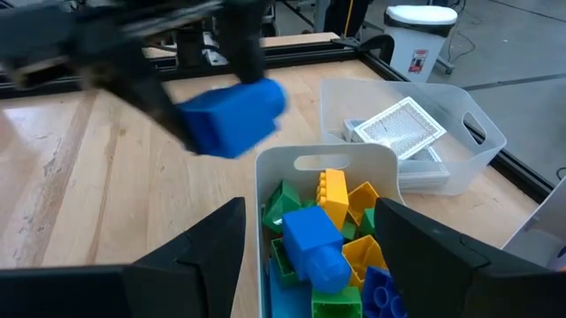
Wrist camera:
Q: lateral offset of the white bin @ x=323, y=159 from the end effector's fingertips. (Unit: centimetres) 2.8 to the right
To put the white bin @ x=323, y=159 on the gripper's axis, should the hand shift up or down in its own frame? down
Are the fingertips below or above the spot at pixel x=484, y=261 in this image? Above
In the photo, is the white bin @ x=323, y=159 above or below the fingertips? Above
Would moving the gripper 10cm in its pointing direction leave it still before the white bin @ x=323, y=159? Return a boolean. True
